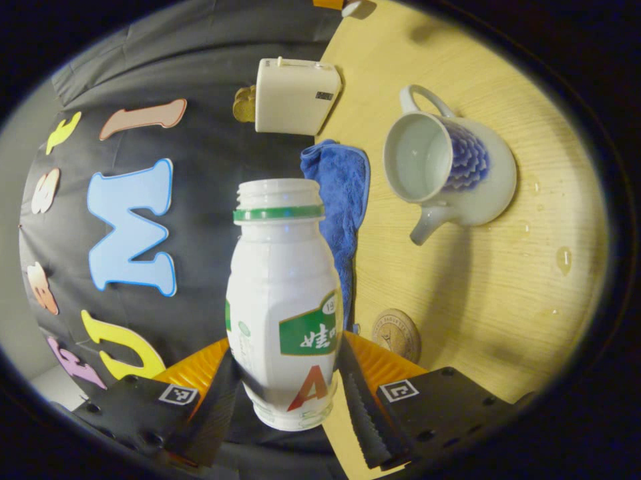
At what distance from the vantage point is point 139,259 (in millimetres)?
415

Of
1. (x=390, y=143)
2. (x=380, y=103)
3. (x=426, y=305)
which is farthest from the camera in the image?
(x=380, y=103)

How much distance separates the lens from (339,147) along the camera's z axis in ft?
1.231

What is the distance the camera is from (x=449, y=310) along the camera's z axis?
0.177 meters

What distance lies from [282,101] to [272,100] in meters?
0.020

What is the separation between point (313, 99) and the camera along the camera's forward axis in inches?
13.39

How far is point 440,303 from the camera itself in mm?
191

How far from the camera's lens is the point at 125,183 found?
381 mm

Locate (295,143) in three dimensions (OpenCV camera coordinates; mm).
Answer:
(-59, -303, 526)

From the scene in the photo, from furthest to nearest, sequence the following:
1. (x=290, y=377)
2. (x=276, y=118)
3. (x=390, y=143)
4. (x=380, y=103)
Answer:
1. (x=276, y=118)
2. (x=380, y=103)
3. (x=390, y=143)
4. (x=290, y=377)

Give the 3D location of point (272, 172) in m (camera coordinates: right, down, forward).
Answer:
(-0.120, -0.201, 0.513)

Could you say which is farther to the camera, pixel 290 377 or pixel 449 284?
pixel 449 284

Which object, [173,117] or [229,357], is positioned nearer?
[229,357]

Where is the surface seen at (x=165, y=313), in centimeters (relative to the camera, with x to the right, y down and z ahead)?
(-42.9, 24.1, 44.6)

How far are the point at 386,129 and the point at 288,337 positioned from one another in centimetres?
31.9

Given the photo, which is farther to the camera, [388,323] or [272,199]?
[388,323]

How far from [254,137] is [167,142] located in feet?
0.840

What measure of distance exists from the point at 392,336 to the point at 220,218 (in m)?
0.470

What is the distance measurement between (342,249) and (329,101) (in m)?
0.342

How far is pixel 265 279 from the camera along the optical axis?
82 millimetres

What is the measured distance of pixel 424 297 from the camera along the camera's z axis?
0.217m

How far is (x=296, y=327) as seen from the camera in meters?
0.081

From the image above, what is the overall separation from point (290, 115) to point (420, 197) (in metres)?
0.408
